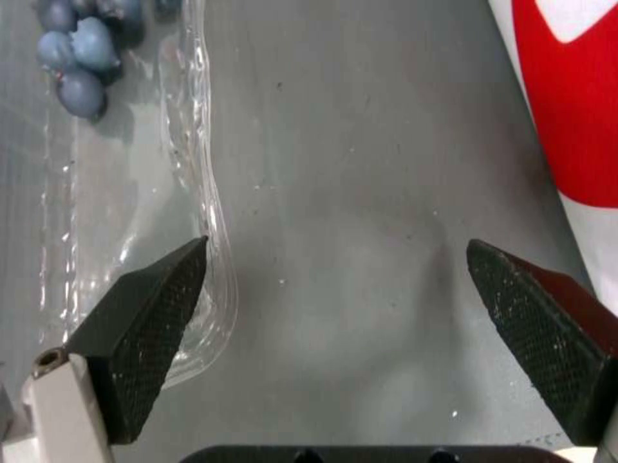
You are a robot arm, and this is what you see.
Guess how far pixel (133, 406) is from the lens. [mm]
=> 73 millimeters
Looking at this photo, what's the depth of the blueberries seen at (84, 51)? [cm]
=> 15.5 centimeters
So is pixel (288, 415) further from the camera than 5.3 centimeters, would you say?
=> yes
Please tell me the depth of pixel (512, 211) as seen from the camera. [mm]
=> 136 millimeters
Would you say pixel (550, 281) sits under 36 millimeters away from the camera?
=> no
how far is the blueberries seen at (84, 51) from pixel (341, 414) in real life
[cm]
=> 17.9 centimeters
